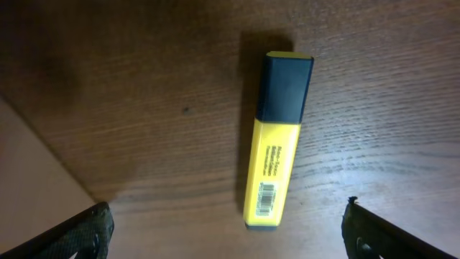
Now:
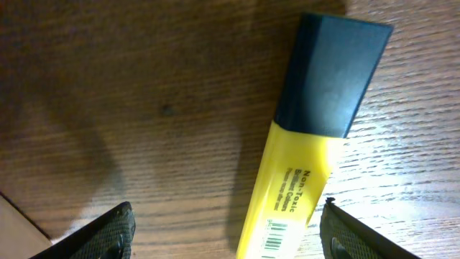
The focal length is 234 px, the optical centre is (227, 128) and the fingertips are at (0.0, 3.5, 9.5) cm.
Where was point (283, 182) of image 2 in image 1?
[266, 156]
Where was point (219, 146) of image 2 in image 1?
[221, 134]
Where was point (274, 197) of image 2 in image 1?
[262, 167]
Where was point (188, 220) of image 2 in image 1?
[201, 189]
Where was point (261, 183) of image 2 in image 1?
[253, 158]
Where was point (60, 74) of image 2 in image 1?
[119, 89]
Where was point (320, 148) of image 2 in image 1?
[285, 132]
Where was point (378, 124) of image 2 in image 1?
[325, 117]
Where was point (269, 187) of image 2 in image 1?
[257, 160]
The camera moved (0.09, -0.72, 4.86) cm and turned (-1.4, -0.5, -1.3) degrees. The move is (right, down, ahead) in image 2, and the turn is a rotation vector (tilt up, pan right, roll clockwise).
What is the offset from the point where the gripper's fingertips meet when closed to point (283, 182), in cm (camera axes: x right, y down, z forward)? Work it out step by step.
Match in image 1: (266, 156)
Lens distortion: small
Without the rotation = (266, 156) rotated by (1.4, 0.5, 1.3) degrees = (267, 151)
Shift in y = 151 - 182 = -31 px
Pixels from centre = 151 - 128 = 23 px
Depth = (focal length * move down - pixels from centre * move ahead) / shift = (234 * (-0.72) - 23 * 4.86) / (-31) = (-168.48 - 111.78) / (-31) = -280.26 / (-31) = 9.0 cm
Right of the camera = (x - centre x) * depth / focal length = (283 - 227) * 9.0 / 234 = 2.2 cm
Down from the camera = (y - centre y) * depth / focal length = (182 - 128) * 9.0 / 234 = 2.1 cm
From the fingertips = (right, down, depth) - fingertips = (2.2, 2.1, 9.0) - (0.0, 3.5, 9.5) = (2.2, -1.4, -0.5) cm
Would the fingertips close on that exact spot? maybe
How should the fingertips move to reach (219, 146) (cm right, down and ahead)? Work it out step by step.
Match in image 1: (221, 134)
Lens distortion: small
Without the rotation = (221, 134) rotated by (1.4, 0.5, 1.3) degrees = (223, 128)
Shift in y = 128 - 146 = -18 px
Pixels from centre = 128 - 128 = 0 px
Depth = (focal length * move down - pixels from centre * move ahead) / shift = (234 * (-0.72) - 0 * 4.86) / (-18) = (-168.48 - 0) / (-18) = -168.48 / (-18) = 9.4 cm
Right of the camera = (x - centre x) * depth / focal length = (219 - 227) * 9.4 / 234 = -0.3 cm
Down from the camera = (y - centre y) * depth / focal length = (146 - 128) * 9.4 / 234 = 0.7 cm
From the fingertips = (right, down, depth) - fingertips = (-0.3, 0.7, 9.4) - (0.0, 3.5, 9.5) = (-0.3, -2.8, -0.1) cm
Would the fingertips close on that exact spot? no
